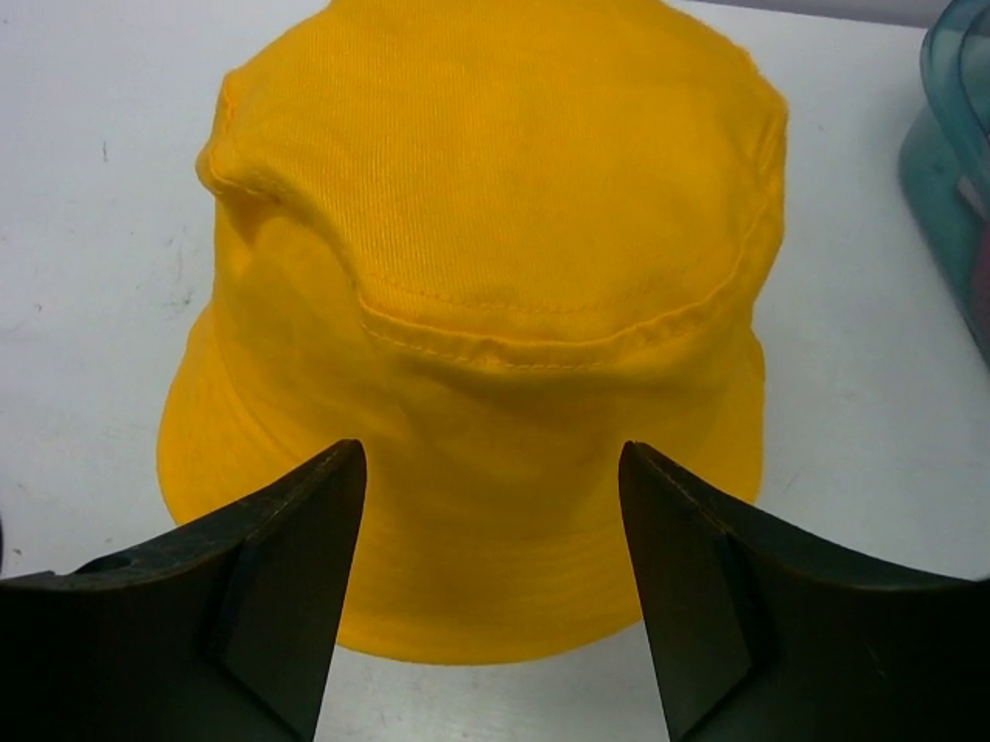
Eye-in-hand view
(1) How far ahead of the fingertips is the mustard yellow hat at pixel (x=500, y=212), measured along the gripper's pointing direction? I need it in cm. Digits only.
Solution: 2.1
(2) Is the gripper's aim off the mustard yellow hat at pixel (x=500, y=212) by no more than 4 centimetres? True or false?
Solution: False.
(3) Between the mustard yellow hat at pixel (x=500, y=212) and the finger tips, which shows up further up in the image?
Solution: The mustard yellow hat at pixel (x=500, y=212).
